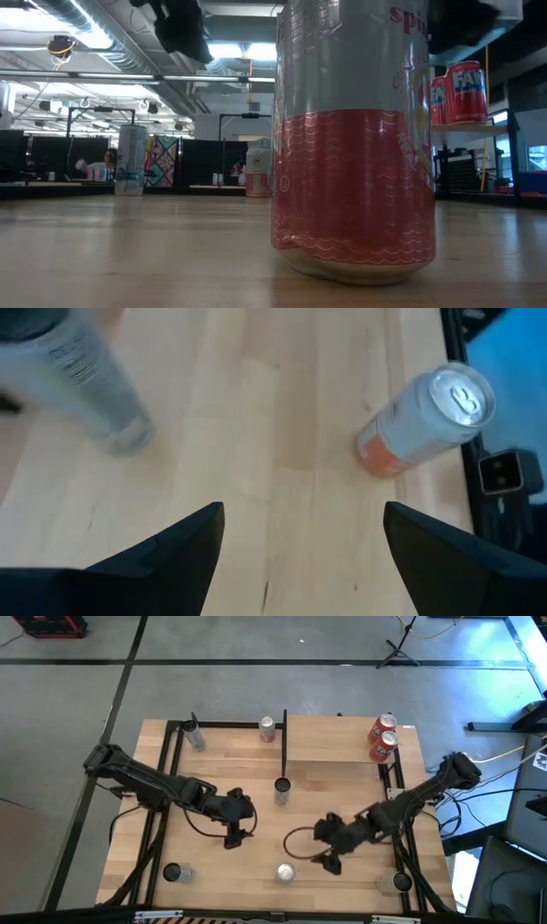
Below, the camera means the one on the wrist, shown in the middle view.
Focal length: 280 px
required vertical fingertip shift to the silver-topped can at x=423, y=417, wrist frame (centimeters): 1.9 up
sideways move to the silver-topped can at x=423, y=417 (centimeters): 10.0 right
the grey can at x=90, y=381 side relative to gripper (left/right): left
depth to the grey can at x=90, y=381 (centimeters): 16.7
the grey can at x=90, y=381 vert. offset from the gripper's centerline, wrist cam (centimeters): 4.6 up
the silver-topped can at x=423, y=417 ahead of fingertips along the gripper's pointing direction (centimeters): 10.9
